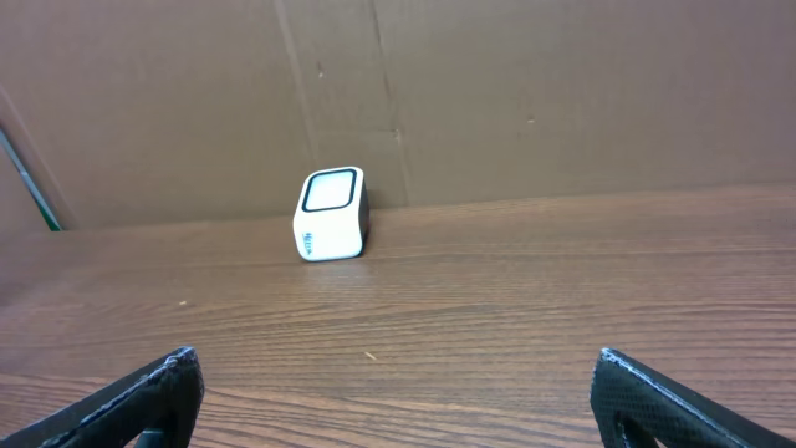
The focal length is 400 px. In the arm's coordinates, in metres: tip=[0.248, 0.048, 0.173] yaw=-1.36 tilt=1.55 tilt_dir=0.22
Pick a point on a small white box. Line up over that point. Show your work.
Small white box: pixel (332, 210)
Going straight down, the gripper lands: below the image
Offset right in the image ≈ -0.110 m
Offset up in the image ≈ 0.413 m
Image right, in the arm's axes = (cos(yaw), sin(yaw)) = (cos(-1.36), sin(-1.36)) = (0.209, -0.978)
Image up, in the arm's axes = (-sin(yaw), cos(yaw)) = (0.978, 0.209)
Move = offset right * image right + offset up * image up = -0.110 * (0.209, -0.978) + 0.413 * (0.978, 0.209) = (0.381, 0.194) m
Goal = tip + move = (0.248, 0.048) + (0.381, 0.194) = (0.629, 0.242) m
Distance to move = sqrt(0.381^2 + 0.194^2) = 0.428 m
Lined up to begin with (within 0.02 m)? 0.428 >= 0.02, so no
